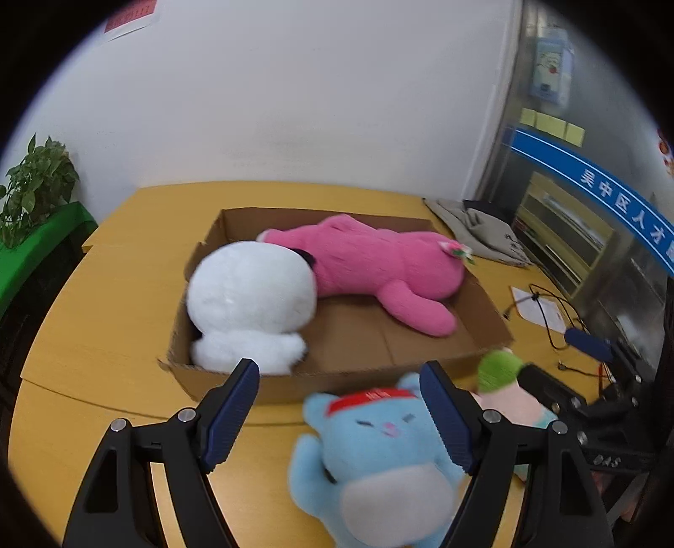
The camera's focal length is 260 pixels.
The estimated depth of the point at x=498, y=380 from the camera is twenty-four centimetres.
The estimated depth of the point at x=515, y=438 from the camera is six centimetres.
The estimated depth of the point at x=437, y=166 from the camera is eighty-six centimetres.
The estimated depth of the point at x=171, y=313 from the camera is thirty-six centimetres.
